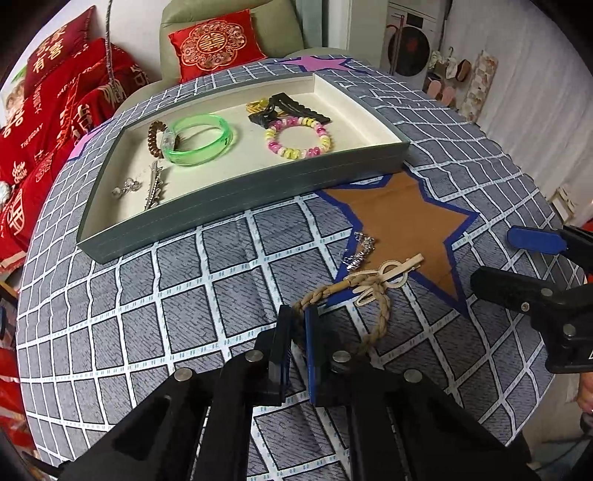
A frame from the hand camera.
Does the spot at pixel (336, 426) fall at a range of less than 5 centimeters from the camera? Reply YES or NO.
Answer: NO
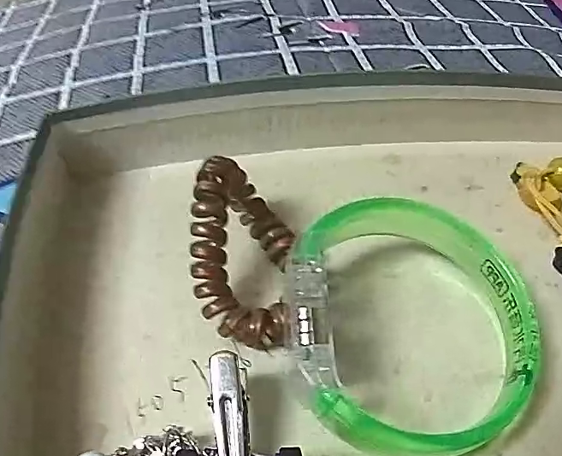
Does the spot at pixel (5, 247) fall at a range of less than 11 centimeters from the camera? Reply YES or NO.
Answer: NO
